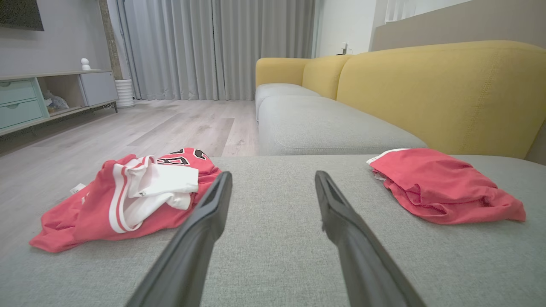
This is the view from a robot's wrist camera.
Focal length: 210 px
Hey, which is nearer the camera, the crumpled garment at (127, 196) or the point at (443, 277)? The point at (443, 277)
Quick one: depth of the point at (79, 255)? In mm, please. Roughly 222 millimeters
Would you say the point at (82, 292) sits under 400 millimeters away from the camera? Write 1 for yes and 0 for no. 1
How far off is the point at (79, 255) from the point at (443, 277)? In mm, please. Roughly 387 millimeters
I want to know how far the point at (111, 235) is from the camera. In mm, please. Roughly 226 millimeters
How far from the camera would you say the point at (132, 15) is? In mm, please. Roughly 3007 millimeters
